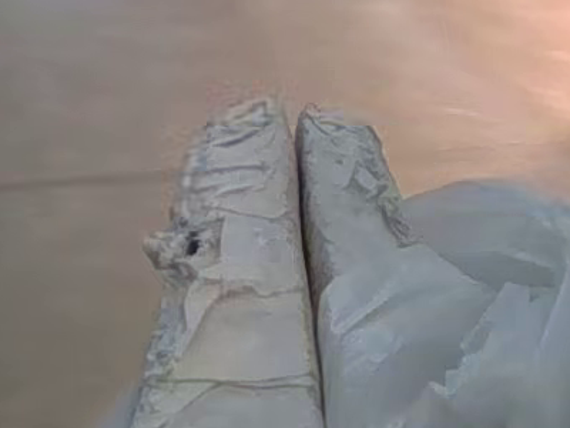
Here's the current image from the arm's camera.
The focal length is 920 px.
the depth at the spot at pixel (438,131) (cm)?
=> 108.0 cm
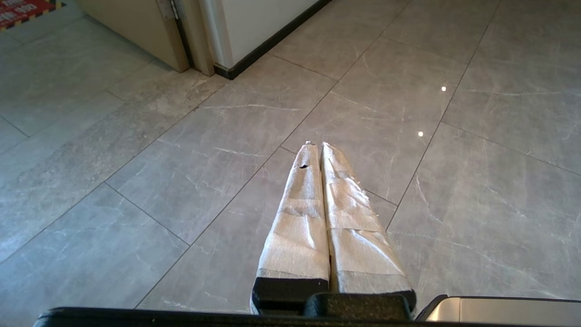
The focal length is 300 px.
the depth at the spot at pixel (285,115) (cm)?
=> 108.6 cm
